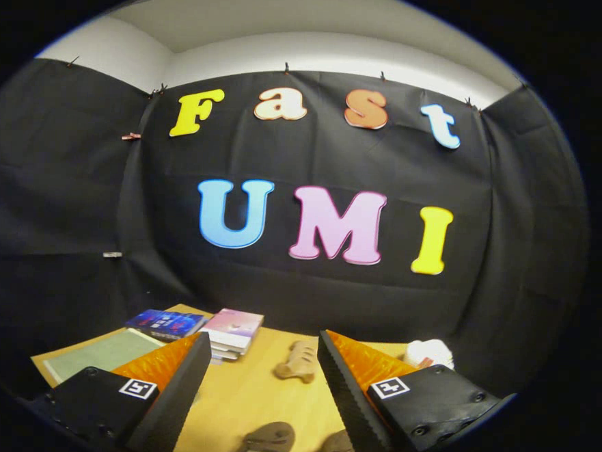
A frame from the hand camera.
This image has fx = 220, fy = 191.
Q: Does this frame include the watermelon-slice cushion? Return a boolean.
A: false
Q: What distance separates the wooden table at pixel (249, 398) from the camera in cm? Round it. Number only.
A: 38
